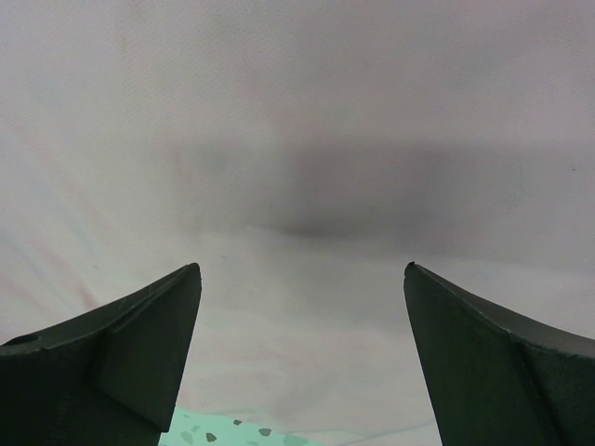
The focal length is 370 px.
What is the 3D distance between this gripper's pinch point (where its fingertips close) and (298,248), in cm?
2.9

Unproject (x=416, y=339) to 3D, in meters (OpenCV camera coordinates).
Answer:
(0.041, 0.041, 0.133)

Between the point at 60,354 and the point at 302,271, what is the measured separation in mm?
126

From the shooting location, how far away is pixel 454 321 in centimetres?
10.0

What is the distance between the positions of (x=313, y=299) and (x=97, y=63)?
0.14 m

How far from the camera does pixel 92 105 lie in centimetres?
16.0

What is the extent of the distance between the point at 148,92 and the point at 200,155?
0.03 metres

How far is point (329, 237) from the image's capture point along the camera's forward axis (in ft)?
0.56

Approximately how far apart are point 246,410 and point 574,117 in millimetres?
246

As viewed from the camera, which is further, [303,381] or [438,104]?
[303,381]

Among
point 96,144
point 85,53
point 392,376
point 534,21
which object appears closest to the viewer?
point 534,21

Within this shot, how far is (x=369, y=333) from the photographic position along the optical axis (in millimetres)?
195

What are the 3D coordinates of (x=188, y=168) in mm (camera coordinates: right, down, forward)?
(-53, -28, 167)

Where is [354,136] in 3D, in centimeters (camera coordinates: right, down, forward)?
(2.0, -3.7, 14.6)

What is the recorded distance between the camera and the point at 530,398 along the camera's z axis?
2.61 inches

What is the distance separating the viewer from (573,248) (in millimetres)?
152

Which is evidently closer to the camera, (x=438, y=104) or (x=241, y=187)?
(x=438, y=104)

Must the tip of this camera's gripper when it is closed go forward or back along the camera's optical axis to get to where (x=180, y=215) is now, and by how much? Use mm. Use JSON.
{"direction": "forward", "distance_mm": 31}

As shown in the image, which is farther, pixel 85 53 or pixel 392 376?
pixel 392 376

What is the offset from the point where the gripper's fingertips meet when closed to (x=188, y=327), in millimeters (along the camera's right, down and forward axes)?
(-41, 18, -17)

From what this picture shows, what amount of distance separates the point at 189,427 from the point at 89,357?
0.24 metres

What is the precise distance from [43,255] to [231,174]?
0.447 feet

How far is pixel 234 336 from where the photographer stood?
0.710 ft

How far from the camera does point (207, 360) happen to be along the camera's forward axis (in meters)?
0.23

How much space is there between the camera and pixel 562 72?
0.12 meters

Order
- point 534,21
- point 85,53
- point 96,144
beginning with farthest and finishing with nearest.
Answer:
point 96,144
point 85,53
point 534,21

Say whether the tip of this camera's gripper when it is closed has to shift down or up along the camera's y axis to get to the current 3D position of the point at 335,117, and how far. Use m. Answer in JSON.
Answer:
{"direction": "up", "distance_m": 0.062}
